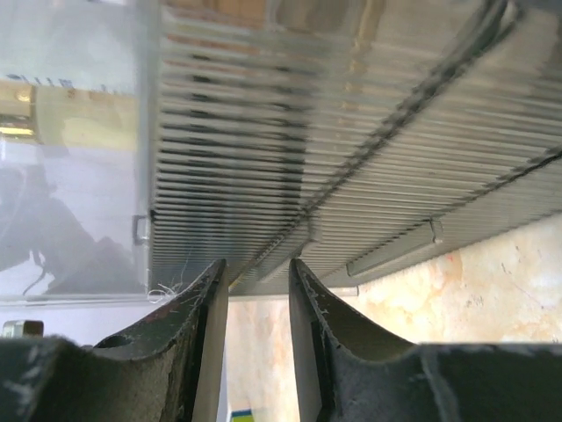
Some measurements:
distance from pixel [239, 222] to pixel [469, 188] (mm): 77
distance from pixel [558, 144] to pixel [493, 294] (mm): 105
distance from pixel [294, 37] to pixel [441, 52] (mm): 27
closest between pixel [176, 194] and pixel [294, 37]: pixel [294, 37]
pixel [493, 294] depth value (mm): 185
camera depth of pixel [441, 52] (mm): 70
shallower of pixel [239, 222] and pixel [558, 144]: pixel [558, 144]
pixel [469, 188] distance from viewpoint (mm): 125
